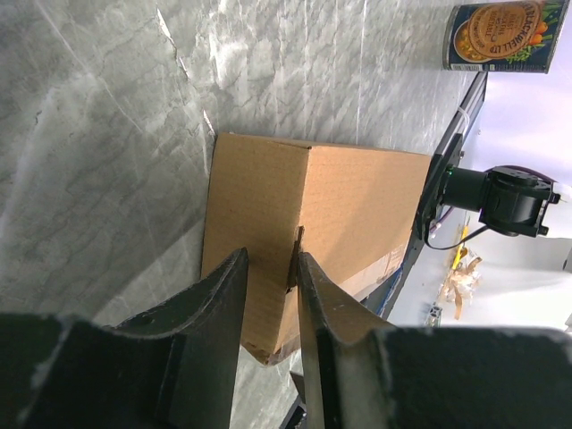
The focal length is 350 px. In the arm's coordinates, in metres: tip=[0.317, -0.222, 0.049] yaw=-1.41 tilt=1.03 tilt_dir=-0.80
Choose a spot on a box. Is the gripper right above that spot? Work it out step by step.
Box: pixel (338, 201)
Where the gripper would land: (270, 258)
Error right in the image ≈ 0.036 m
Error up in the image ≈ 0.017 m
Image right, in the arm's axes = (cos(yaw), sin(yaw)) = (cos(-1.41), sin(-1.41)) = (0.160, -0.987)
Image up, in the arm's axes = (-sin(yaw), cos(yaw)) = (0.987, 0.160)
Move = error right × image right + error up × image up = 0.036 × (0.160, -0.987) + 0.017 × (0.987, 0.160) = (0.023, -0.033) m
Target = tip + move = (0.317, -0.222) + (0.023, -0.033) = (0.340, -0.255) m
Distance to move = √(0.023² + (-0.033)²) = 0.040 m
Lined up (within 0.02 m)? 0.040 ≥ 0.02, so no
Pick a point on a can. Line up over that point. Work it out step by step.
Can: pixel (511, 36)
Where the gripper would land: (270, 258)
Error right in the image ≈ 0.374 m
Error up in the image ≈ 0.119 m
Image right, in the arm's axes = (cos(yaw), sin(yaw)) = (cos(-1.41), sin(-1.41)) = (0.160, -0.987)
Image up, in the arm's axes = (-sin(yaw), cos(yaw)) = (0.987, 0.160)
Move = error right × image right + error up × image up = 0.374 × (0.160, -0.987) + 0.119 × (0.987, 0.160) = (0.177, -0.350) m
Target = tip + move = (0.317, -0.222) + (0.177, -0.350) = (0.494, -0.572) m
Distance to move = √(0.177² + (-0.350)²) = 0.392 m
Lined up before the move (within 0.02 m)? 0.392 ≥ 0.02, so no
